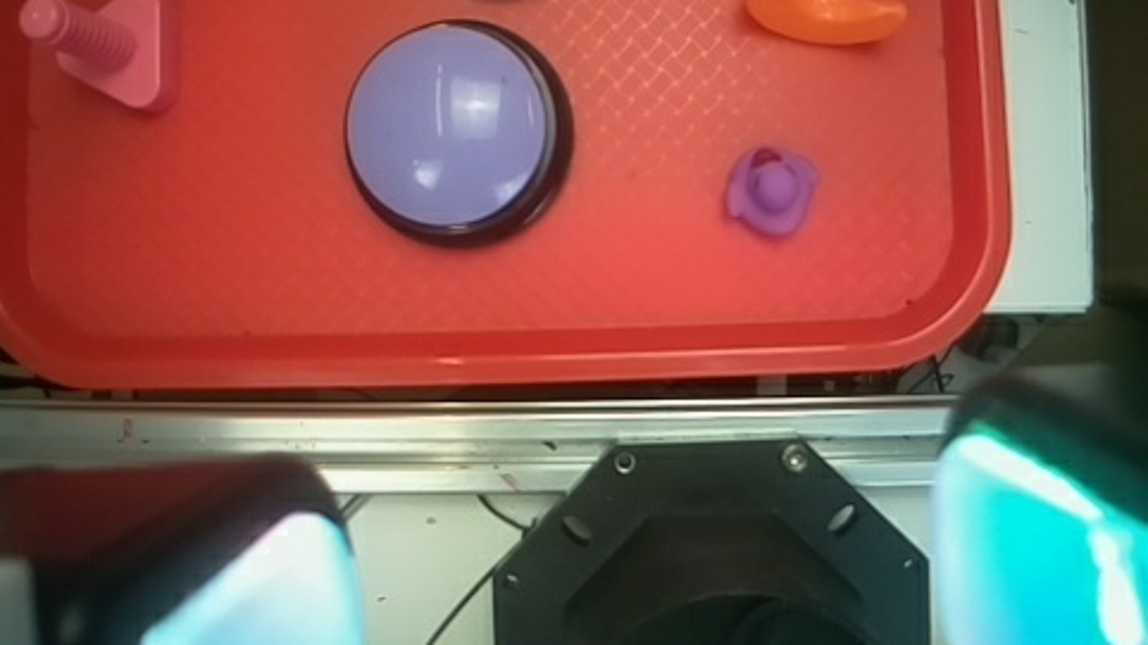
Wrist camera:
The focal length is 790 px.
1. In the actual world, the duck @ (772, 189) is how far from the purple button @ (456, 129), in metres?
0.116 metres.
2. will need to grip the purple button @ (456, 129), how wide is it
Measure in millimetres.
81 millimetres.
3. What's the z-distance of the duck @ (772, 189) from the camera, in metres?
0.286 metres.
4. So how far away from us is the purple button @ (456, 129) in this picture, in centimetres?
28.3 centimetres.
